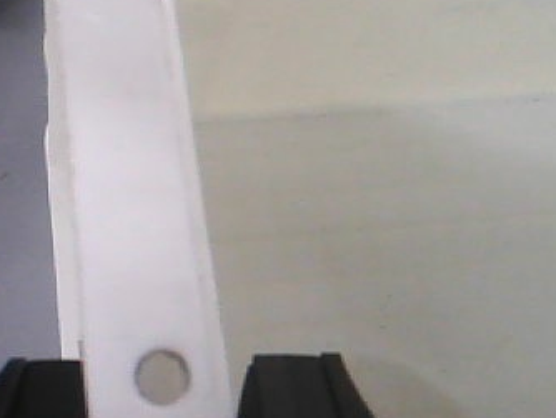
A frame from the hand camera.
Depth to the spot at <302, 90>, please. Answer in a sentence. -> The camera is 13.8 in from the spot at <302, 90>.
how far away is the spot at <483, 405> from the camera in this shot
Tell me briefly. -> Estimated at 13.5 in.
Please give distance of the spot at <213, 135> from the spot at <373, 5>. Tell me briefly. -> Best guess: 3.7 in.
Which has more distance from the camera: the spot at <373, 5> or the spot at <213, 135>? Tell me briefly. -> Farther: the spot at <213, 135>
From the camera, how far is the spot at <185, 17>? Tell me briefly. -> 11.5 in or so.
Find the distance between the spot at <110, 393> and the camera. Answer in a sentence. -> It's roughly 3.5 in from the lens.
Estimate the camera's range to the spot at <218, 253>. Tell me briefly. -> 13.5 in from the camera.
